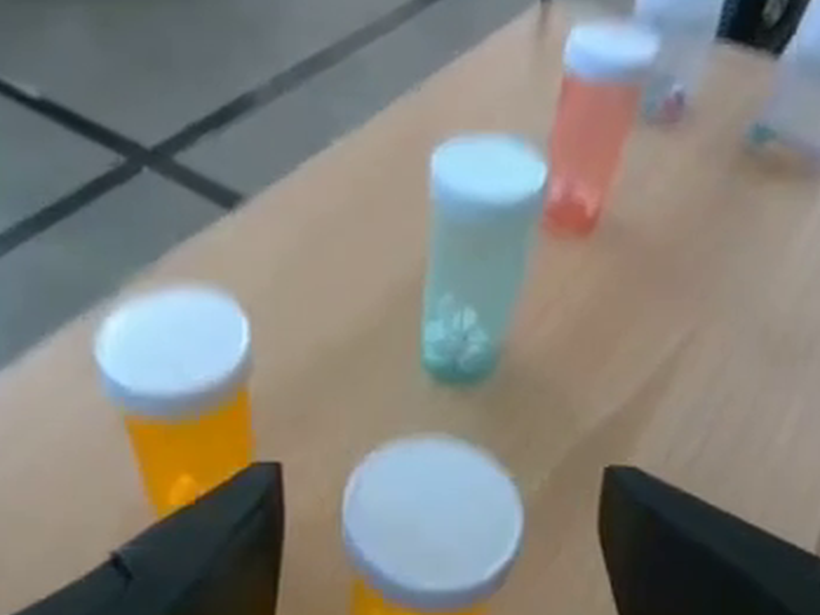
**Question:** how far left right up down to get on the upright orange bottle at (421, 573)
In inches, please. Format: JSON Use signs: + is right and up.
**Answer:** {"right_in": -0.2, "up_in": -0.3}

